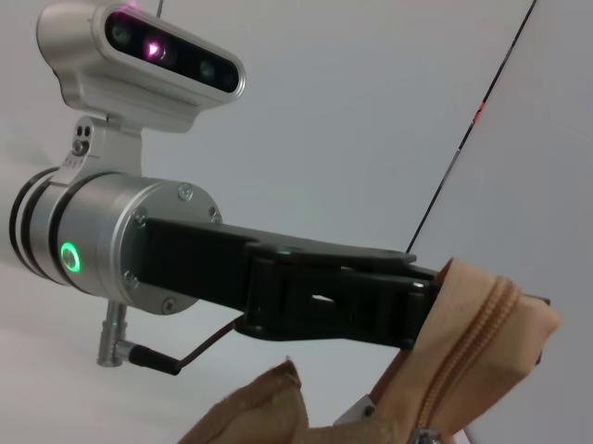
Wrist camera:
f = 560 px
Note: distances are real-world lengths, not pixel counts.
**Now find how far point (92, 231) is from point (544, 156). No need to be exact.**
It's about 53 cm.

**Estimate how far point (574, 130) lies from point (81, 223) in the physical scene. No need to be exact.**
My estimate is 52 cm.

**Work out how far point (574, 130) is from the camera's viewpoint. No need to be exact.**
The camera is 58 cm from point (574, 130).

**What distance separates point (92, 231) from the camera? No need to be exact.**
Looks like 22 cm.

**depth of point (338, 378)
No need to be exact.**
It's about 60 cm away.

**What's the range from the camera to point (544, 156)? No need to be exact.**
It's about 61 cm away.

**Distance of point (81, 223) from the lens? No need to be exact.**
I'd say 23 cm.

